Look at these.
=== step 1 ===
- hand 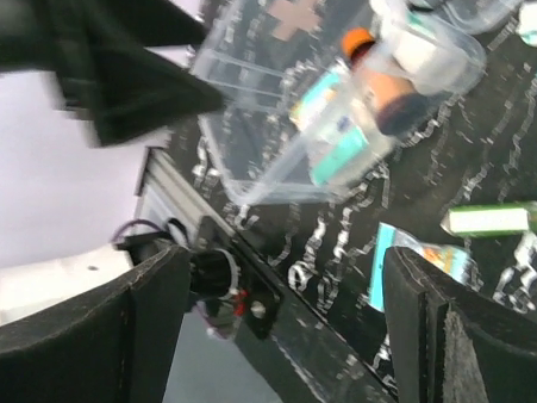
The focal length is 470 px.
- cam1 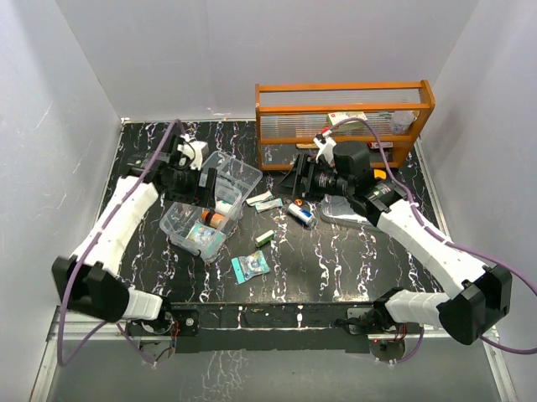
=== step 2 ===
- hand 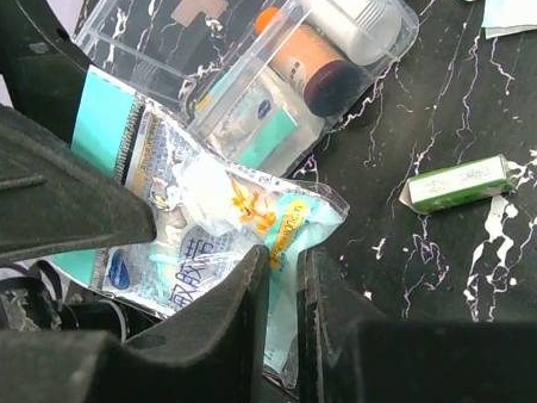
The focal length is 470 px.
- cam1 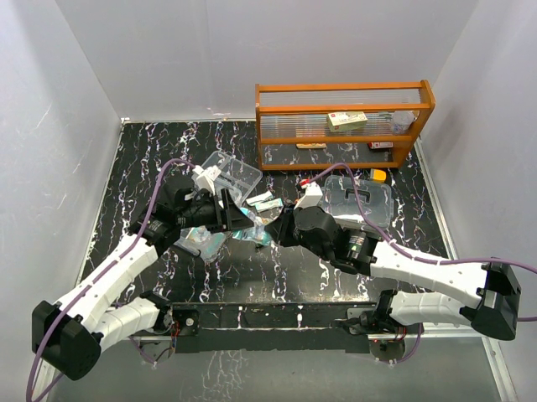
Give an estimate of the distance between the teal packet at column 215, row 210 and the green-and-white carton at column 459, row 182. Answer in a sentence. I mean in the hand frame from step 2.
The 3D distance between the teal packet at column 215, row 210 and the green-and-white carton at column 459, row 182 comes to 178 millimetres.
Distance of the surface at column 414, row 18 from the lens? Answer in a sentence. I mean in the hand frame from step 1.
The estimated depth of the surface at column 414, row 18 from the camera is 298 millimetres.
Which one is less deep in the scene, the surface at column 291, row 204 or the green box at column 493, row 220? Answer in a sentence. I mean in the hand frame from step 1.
Between the surface at column 291, row 204 and the green box at column 493, row 220, the one more in the foreground is the green box at column 493, row 220.
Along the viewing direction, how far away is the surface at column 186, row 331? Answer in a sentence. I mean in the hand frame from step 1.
The picture puts the surface at column 186, row 331 at a depth of 727 millimetres.
